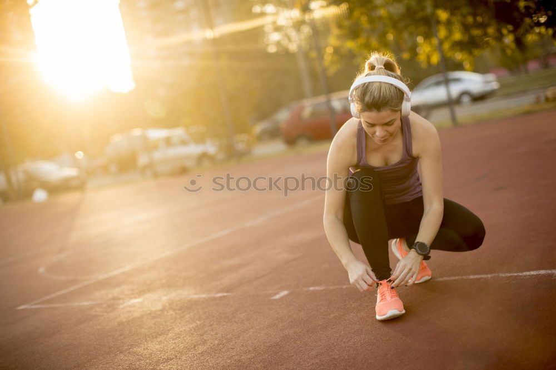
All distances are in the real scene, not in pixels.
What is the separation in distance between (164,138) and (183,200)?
35.1 ft

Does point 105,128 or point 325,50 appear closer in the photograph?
point 325,50

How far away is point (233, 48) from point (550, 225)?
4268 centimetres

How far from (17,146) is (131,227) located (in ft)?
62.8

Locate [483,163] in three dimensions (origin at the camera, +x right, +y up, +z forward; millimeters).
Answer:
(3439, 367, 9297)

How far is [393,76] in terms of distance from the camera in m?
3.23

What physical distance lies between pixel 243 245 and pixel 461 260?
9.97ft

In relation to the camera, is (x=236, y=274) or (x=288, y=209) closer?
(x=236, y=274)

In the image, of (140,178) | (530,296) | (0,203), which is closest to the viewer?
(530,296)

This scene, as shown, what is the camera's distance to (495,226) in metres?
5.27

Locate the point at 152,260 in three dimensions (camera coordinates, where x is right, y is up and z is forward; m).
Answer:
(-1.58, -0.95, 7.00)

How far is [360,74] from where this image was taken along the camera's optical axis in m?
3.53

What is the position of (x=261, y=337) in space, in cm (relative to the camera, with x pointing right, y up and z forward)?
(-11, -103, 374)

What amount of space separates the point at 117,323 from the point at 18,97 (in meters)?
22.5

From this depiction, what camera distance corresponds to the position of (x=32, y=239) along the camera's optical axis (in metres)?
11.8

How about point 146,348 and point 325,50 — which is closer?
point 146,348

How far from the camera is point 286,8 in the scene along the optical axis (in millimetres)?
46375

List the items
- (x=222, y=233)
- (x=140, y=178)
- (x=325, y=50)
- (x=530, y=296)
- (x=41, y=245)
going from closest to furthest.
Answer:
(x=530, y=296) → (x=222, y=233) → (x=41, y=245) → (x=325, y=50) → (x=140, y=178)

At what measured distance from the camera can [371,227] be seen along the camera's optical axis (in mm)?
3469

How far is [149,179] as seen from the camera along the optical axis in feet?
72.5

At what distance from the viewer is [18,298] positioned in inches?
254

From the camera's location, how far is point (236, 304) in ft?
15.0

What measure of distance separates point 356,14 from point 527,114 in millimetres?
5719
